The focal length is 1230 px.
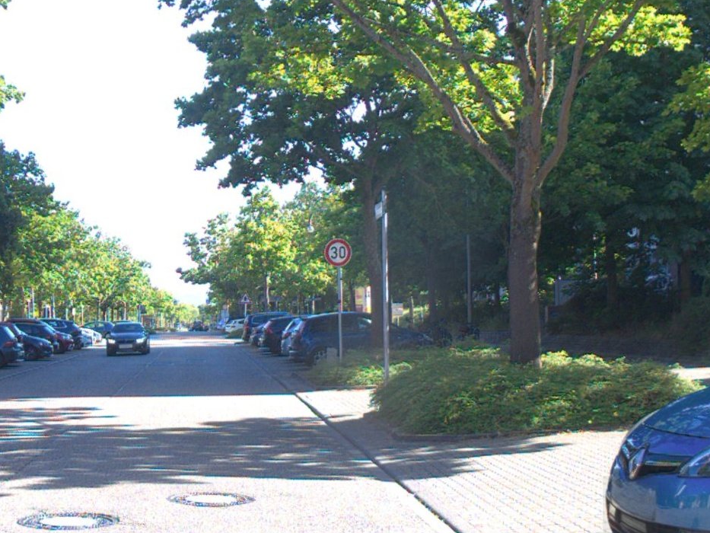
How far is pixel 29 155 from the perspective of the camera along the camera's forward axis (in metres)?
67.2

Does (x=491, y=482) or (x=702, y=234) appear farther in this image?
(x=702, y=234)

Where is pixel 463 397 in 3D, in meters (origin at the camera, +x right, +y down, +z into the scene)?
(1.35, 1.57, 15.56)

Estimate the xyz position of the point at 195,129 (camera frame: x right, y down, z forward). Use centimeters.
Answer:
(-415, -341, 3202)

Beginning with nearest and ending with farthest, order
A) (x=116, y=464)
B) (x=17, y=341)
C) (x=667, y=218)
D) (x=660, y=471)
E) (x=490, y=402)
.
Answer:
(x=660, y=471) < (x=116, y=464) < (x=490, y=402) < (x=667, y=218) < (x=17, y=341)

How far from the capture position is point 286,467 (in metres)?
13.2

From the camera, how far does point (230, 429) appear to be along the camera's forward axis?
58.0ft

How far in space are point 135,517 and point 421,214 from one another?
90.1 feet

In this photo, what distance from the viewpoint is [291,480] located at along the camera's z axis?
1197cm

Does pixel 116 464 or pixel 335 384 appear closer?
pixel 116 464

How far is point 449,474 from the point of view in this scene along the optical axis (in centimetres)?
1239

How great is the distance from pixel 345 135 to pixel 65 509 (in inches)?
985

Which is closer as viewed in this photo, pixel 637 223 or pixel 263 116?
pixel 263 116

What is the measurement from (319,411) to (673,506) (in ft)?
48.9

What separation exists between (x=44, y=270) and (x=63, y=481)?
192 feet

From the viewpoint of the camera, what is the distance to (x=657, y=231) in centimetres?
3373

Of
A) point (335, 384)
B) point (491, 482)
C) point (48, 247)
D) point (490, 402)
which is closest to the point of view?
point (491, 482)

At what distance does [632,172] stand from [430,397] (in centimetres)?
1965

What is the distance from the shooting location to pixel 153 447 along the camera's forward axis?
14819 millimetres

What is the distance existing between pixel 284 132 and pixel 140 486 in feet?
62.9

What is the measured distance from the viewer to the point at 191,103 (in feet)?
102

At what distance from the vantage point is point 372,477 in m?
12.4

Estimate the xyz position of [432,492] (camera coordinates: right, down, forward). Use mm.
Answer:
(705, 1976, 11351)
